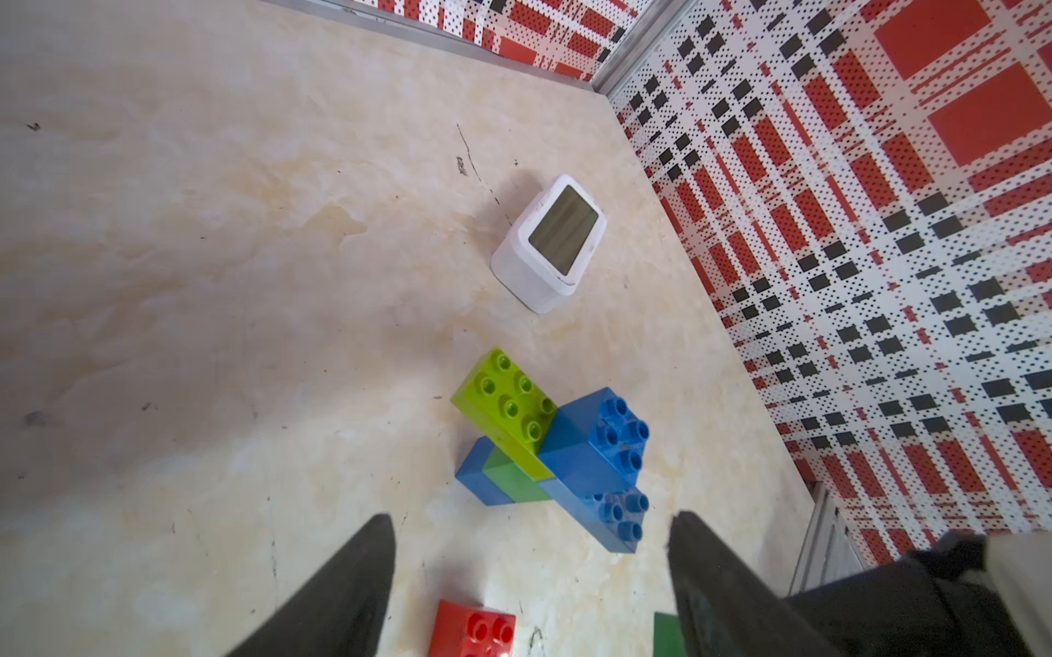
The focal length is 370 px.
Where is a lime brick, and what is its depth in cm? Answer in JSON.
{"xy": [498, 398], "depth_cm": 18.6}
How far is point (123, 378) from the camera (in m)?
0.180
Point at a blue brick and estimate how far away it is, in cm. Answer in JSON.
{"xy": [597, 436], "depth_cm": 16.3}
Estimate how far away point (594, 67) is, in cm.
63.4
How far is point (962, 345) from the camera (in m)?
0.448
